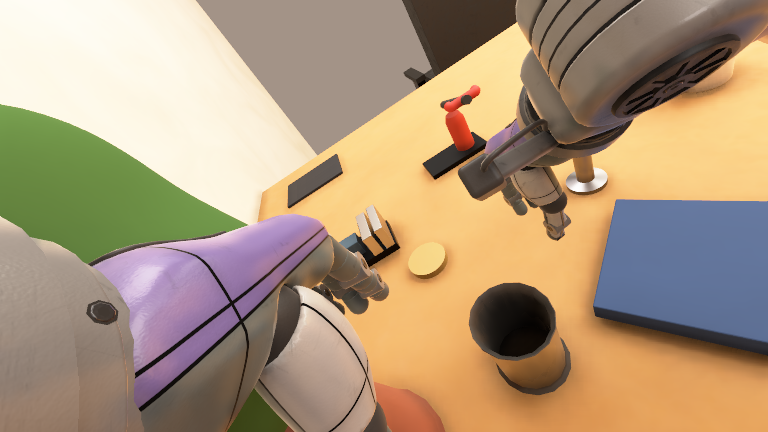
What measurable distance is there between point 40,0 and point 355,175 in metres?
0.874

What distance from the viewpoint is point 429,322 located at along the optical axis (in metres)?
0.514

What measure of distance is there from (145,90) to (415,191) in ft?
2.889

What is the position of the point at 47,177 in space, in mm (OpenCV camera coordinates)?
(-145, -17, 139)

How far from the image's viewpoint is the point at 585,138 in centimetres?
18.9

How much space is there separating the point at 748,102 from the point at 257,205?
4.173 ft

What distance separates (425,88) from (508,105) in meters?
0.447

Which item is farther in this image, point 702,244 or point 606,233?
point 606,233

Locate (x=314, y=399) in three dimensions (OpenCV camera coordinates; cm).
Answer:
(-1.8, 4.7, 8.3)

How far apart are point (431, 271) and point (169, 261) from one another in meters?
0.526

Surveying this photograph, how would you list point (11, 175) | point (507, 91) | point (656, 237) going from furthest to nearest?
point (507, 91), point (656, 237), point (11, 175)

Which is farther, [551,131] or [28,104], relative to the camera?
[28,104]

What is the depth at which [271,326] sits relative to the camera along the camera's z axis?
7.4 centimetres

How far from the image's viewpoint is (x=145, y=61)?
3.515 feet

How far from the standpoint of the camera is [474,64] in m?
1.128

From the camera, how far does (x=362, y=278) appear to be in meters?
0.176

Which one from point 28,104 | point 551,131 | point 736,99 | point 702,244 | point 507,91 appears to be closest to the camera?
point 551,131

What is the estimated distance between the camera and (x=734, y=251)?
0.353 m

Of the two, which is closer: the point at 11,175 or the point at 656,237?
the point at 11,175

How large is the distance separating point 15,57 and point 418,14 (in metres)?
1.366

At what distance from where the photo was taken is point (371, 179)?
93.2cm

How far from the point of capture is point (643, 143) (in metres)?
0.543

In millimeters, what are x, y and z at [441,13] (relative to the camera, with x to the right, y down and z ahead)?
(267, -941, 1496)
